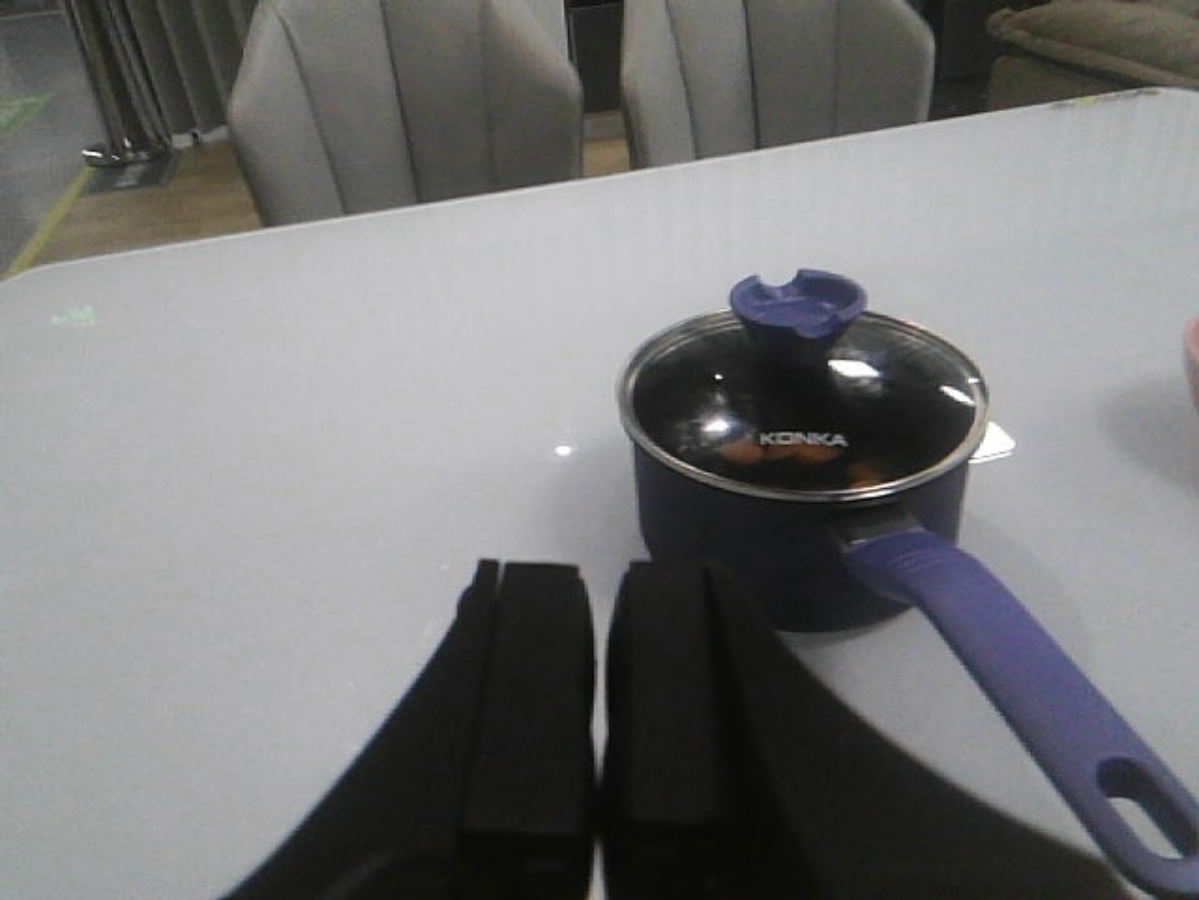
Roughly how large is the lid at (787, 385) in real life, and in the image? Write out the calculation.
Real span: about 16.7 cm
Opposite edges: (621, 385), (984, 385)
Span in pixels = 984 - 621 = 363 px
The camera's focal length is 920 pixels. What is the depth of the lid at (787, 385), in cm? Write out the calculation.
Distance = focal length * real span / span in pixels = 920 * 16.7 / 363 = 42.3 cm
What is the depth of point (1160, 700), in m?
0.38
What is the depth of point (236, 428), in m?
0.61
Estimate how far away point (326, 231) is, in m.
0.88
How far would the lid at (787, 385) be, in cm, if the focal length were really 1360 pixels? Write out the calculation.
Distance = focal length * real span / span in pixels = 1360 * 16.7 / 363 = 62.6 cm
